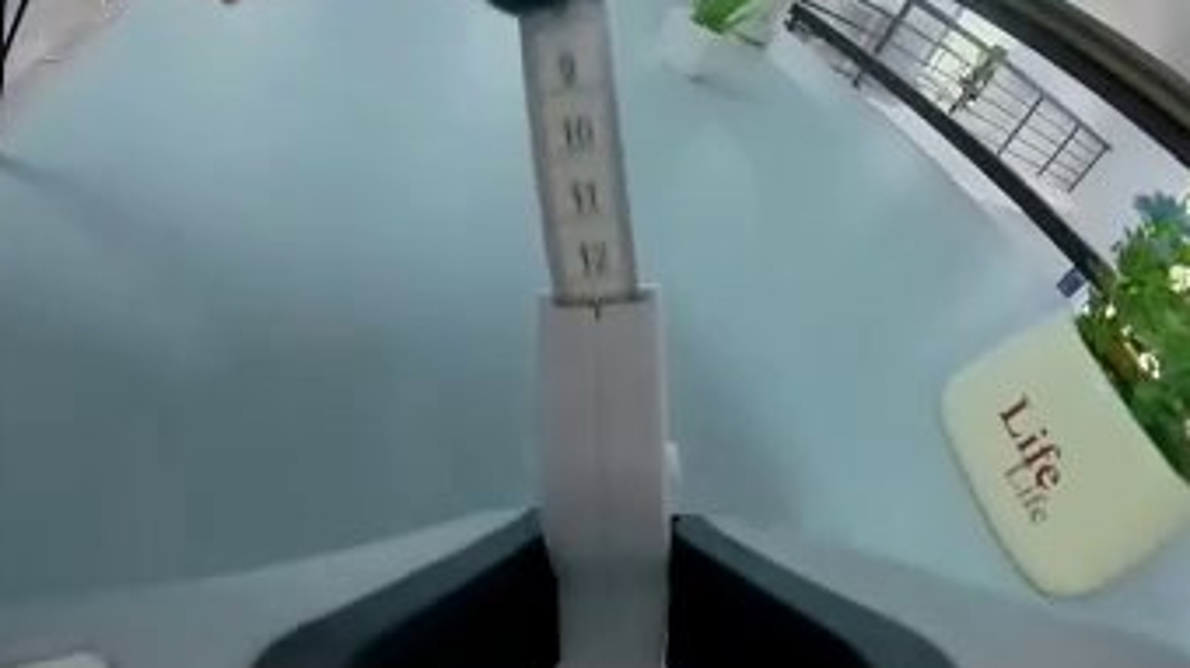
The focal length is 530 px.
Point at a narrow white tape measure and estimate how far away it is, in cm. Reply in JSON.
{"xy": [568, 43], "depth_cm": 8.7}
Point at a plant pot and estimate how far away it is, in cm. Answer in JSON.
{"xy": [1072, 491], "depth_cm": 16.6}
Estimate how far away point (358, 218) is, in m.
0.188
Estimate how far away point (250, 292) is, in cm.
14.8
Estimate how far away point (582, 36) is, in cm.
8.7
